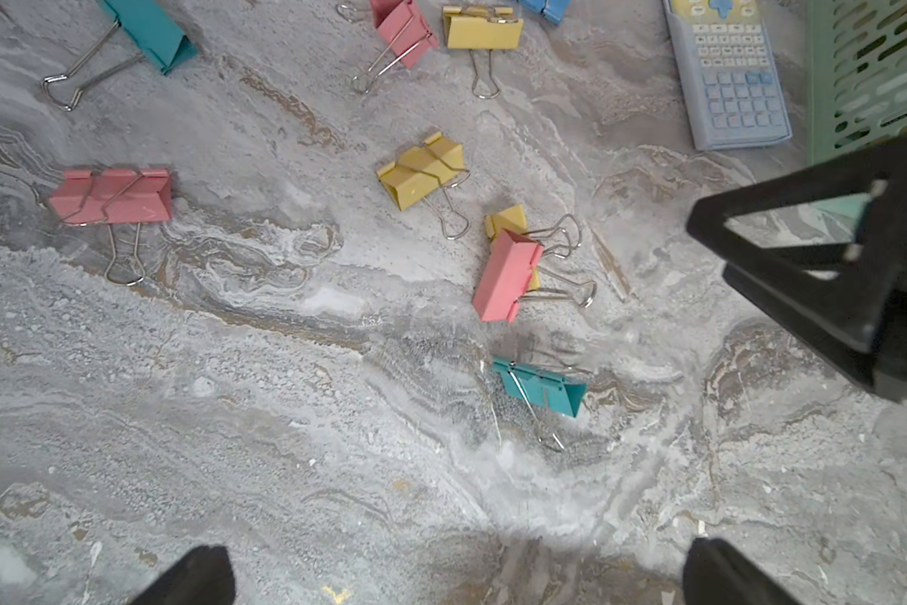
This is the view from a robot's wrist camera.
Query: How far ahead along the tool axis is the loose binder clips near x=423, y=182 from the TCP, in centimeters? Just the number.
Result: 22.4
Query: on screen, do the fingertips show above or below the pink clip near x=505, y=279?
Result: below
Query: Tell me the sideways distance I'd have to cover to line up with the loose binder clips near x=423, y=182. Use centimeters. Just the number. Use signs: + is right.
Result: -2.1
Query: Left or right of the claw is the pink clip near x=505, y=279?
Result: right
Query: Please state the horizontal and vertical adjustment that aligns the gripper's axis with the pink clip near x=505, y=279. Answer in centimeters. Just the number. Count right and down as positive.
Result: 2.8, 3.6
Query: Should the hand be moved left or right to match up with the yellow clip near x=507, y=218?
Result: right
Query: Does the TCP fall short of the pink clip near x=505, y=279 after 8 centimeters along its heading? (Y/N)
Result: Y
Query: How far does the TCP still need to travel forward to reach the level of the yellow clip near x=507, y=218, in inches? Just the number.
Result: 8.8
